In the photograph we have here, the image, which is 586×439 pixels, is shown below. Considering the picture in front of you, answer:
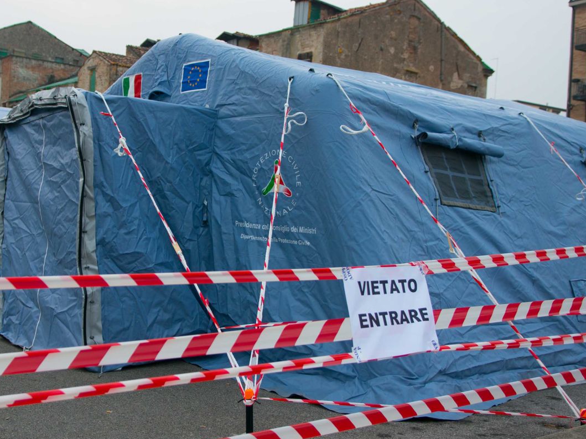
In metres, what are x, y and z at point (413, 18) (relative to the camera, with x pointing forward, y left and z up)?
(30.19, -5.44, 9.11)

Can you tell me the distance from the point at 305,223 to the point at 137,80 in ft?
11.0

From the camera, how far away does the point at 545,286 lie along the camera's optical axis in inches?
260

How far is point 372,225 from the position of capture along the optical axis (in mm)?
5501

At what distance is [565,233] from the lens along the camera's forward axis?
7.04m

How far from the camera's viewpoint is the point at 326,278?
3.69m

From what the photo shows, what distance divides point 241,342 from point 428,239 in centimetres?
293

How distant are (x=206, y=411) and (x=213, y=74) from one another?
3.60 m

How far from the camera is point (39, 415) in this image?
4.86 meters

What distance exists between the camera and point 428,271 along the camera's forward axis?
4035 mm

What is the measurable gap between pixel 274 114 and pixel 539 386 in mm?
3340

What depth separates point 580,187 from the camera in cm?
746

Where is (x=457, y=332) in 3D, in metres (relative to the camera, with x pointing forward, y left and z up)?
(5.65, -1.40, -0.95)

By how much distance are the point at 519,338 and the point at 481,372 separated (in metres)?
0.57

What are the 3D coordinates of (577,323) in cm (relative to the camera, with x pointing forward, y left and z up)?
(685, -292, -107)

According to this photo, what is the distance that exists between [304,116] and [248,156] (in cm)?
85

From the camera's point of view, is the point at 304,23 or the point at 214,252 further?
the point at 304,23

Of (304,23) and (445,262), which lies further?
(304,23)

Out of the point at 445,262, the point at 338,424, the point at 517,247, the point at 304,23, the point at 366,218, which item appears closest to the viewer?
the point at 338,424

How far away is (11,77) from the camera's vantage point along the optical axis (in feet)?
129

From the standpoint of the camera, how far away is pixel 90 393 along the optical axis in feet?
9.42

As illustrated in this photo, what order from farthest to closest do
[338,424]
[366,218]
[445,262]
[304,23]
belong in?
[304,23], [366,218], [445,262], [338,424]

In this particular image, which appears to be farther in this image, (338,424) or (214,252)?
(214,252)
